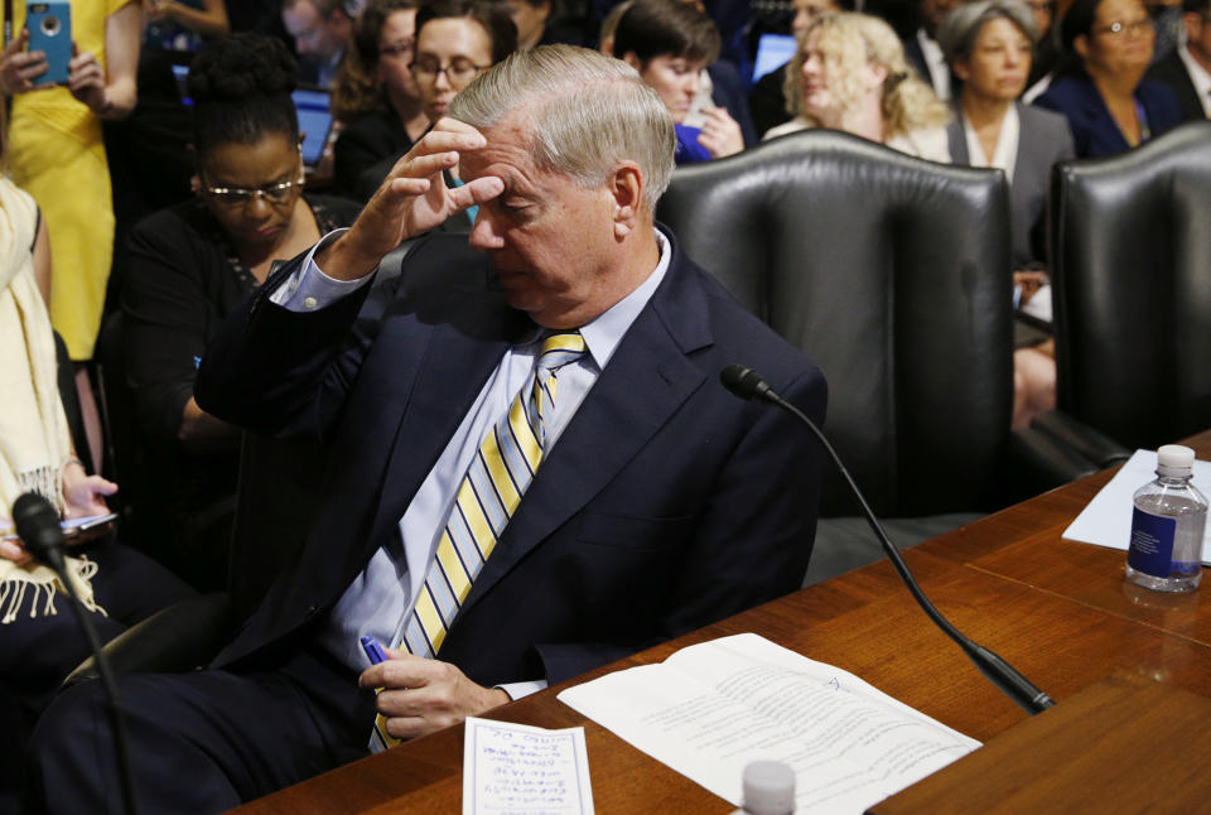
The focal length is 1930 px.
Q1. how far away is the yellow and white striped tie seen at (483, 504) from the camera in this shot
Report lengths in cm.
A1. 212.6 centimetres.

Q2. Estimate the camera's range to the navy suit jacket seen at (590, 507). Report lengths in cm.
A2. I'd say 207.8 centimetres.

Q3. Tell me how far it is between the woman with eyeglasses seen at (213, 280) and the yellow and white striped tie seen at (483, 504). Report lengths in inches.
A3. It's about 35.4 inches.

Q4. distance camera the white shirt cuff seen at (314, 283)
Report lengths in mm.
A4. About 2131 millimetres.

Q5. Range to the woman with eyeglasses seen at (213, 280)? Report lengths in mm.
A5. The woman with eyeglasses seen at (213, 280) sits about 2850 millimetres away.

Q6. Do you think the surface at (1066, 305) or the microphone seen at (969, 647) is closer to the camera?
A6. The microphone seen at (969, 647), by the look of it.

